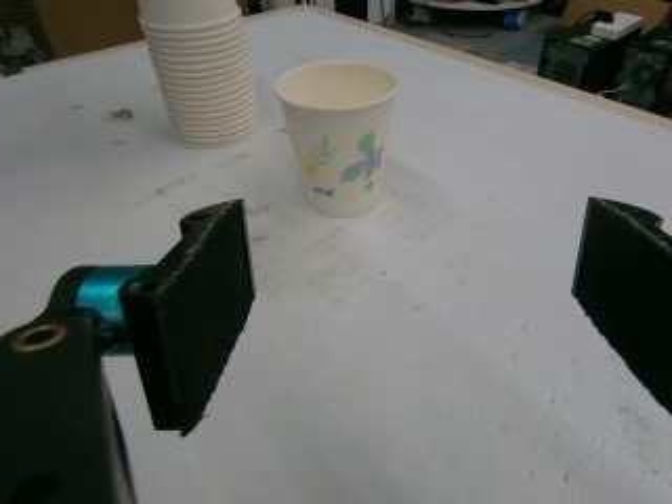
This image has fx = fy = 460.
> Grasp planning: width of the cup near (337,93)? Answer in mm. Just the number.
58
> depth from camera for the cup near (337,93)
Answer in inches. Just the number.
11.9
